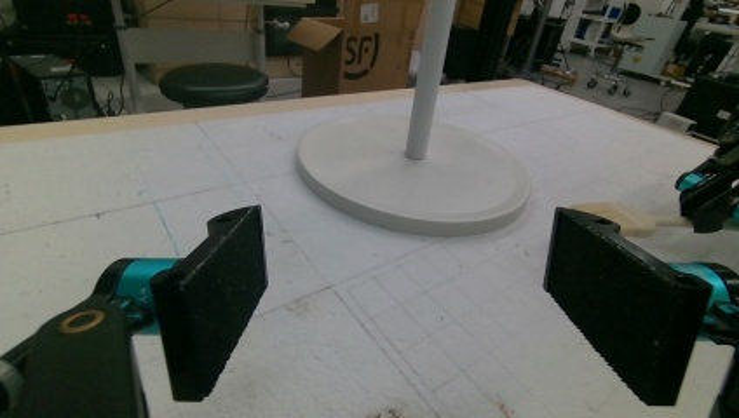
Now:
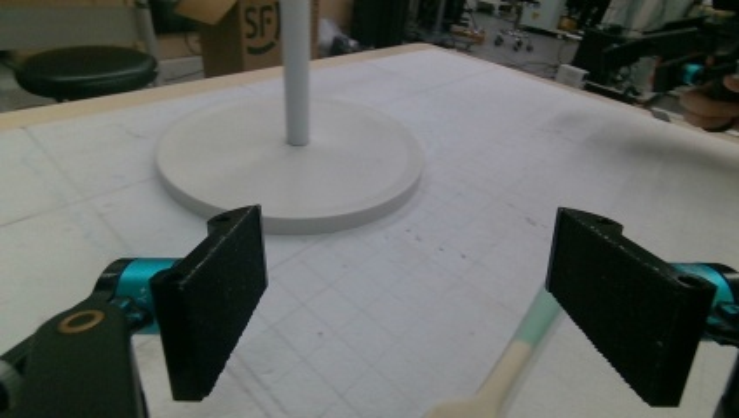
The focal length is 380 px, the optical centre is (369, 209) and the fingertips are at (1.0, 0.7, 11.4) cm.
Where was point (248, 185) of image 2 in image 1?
[374, 187]
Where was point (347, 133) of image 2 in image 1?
[458, 153]
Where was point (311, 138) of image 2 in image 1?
[427, 154]
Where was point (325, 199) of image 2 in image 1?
[442, 207]
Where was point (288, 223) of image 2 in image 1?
[410, 223]
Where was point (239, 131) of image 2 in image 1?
[363, 142]
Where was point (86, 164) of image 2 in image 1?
[242, 155]
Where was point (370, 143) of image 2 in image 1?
[479, 165]
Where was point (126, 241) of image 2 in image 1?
[278, 218]
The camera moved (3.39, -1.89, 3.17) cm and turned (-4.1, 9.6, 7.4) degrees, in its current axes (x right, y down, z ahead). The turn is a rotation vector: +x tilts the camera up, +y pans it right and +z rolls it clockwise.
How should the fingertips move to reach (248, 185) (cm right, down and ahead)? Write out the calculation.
In image 1: (374, 187)
Lens distortion: small
Without the rotation = (374, 187) rotated by (4.1, -9.6, -7.4) degrees = (305, 163)
Disparity in x = 305 − 248 = 57 px
Pixels from centre = 305 − 369 = -64 px
Depth = (focal length × move right − pixels from centre × move ahead) ÷ disparity = (380 × 3.39 − (-64) × 3.17) ÷ 57 = (1288.2 − (-202.88)) ÷ 57 = 1491.08 ÷ 57 = 26.2 cm
Right of the camera = (x − centre x) × depth ÷ focal length = (248 − 369) × 26.2 ÷ 380 = -8.3 cm
Down from the camera = (y − centre y) × depth ÷ focal length = (185 − 209) × 26.2 ÷ 380 = -1.7 cm
Offset = (right, down, depth) − fingertips = (-8.3, -1.7, 26.2) − (1.0, 0.7, 11.4) = (-9.3, -2.4, 14.8) cm
Is that point where the fingertips would close? no
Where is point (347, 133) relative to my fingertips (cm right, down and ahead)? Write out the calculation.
In image 1: (458, 153)
Lens distortion: small
Without the rotation = (458, 153) rotated by (4.1, -9.6, -7.4) degrees = (384, 120)
Disparity in x = 384 − 347 = 37 px
Pixels from centre = 384 − 369 = 15 px
Depth = (focal length × move right − pixels from centre × move ahead) ÷ disparity = (380 × 3.39 − 15 × 3.17) ÷ 37 = (1288.2 − 47.55) ÷ 37 = 1240.65 ÷ 37 = 33.5 cm
Right of the camera = (x − centre x) × depth ÷ focal length = (347 − 369) × 33.5 ÷ 380 = -1.9 cm
Down from the camera = (y − centre y) × depth ÷ focal length = (133 − 209) × 33.5 ÷ 380 = -6.7 cm
Offset = (right, down, depth) − fingertips = (-1.9, -6.7, 33.5) − (1.0, 0.7, 11.4) = (-2.9, -7.4, 22.1) cm
Is that point where the fingertips would close? no
